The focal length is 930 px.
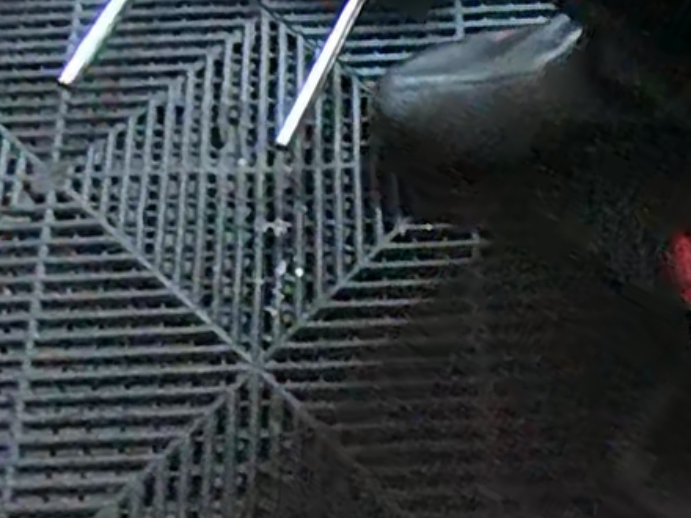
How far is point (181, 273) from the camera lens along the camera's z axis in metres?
0.595

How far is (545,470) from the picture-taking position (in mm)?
534

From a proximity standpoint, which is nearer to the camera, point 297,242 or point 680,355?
point 680,355

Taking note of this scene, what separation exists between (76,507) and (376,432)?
6.95 inches

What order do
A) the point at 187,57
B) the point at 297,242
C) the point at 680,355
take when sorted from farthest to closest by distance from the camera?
the point at 187,57 > the point at 297,242 > the point at 680,355

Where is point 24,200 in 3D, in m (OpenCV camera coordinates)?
(-0.213, -0.039, 0.617)

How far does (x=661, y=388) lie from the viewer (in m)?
0.530

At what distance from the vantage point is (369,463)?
21.44 inches

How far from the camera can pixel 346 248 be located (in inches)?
23.51

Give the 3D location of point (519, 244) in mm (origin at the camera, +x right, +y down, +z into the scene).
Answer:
(109, -9, 583)

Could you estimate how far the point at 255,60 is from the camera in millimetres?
661

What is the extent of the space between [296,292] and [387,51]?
0.199m

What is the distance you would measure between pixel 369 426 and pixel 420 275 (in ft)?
0.326

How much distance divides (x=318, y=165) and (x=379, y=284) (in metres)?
0.095

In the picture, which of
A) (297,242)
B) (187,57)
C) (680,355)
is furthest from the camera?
(187,57)

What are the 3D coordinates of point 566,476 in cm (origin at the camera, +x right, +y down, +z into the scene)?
(12.5, 12.3, 52.9)

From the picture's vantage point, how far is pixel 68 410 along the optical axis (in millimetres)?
558

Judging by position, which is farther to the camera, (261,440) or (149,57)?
(149,57)

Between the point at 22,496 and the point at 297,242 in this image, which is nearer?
the point at 22,496

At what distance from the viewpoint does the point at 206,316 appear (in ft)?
1.900

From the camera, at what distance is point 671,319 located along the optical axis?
0.543 m

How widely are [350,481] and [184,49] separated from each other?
12.93 inches

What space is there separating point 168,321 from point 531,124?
0.261m
